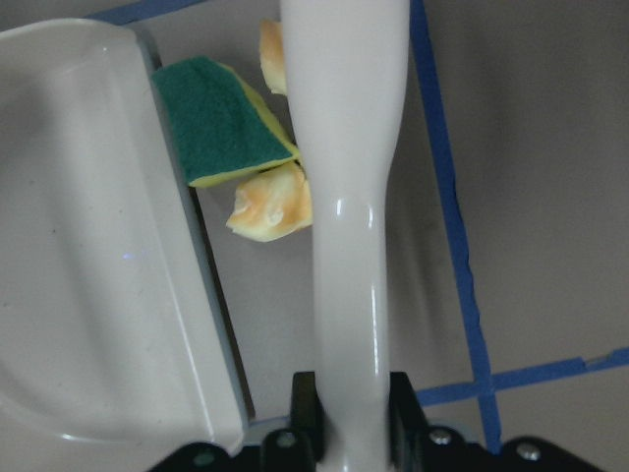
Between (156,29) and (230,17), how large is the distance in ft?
0.132

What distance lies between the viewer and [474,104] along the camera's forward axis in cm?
23.8

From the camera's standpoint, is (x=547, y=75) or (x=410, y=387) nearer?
(x=410, y=387)

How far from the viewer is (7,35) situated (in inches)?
8.61

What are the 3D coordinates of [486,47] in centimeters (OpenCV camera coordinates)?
(8.7, -9.6, 23.6)

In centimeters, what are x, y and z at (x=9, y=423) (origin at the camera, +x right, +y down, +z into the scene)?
(-18.2, 11.1, 26.3)

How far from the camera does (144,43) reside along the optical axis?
0.243m

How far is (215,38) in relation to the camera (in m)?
0.242

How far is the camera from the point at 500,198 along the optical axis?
9.50 inches

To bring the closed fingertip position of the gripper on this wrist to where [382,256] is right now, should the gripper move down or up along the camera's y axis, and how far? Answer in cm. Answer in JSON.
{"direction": "up", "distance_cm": 5.3}

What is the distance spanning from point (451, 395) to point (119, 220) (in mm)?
206

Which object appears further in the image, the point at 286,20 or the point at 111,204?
the point at 111,204

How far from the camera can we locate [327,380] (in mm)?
135

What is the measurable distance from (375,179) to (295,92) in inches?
1.45

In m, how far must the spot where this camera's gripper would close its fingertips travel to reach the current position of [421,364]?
0.102

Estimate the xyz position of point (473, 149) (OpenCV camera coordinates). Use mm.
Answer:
(81, -44, 240)

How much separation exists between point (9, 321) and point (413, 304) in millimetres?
227

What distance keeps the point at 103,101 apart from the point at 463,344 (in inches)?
9.21

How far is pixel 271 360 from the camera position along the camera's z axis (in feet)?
0.833

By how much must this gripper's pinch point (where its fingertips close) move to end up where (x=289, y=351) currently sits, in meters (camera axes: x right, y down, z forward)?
(-0.028, 0.006, 0.093)

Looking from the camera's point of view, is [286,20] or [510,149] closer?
[286,20]

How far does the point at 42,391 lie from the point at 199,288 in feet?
0.366

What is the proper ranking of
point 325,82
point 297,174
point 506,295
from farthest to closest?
point 506,295, point 297,174, point 325,82

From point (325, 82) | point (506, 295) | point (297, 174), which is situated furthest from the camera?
point (506, 295)

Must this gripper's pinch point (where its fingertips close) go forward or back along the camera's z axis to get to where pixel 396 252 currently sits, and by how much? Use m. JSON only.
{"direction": "forward", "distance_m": 0.087}

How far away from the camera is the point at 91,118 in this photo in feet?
0.794

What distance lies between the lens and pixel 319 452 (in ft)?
0.425
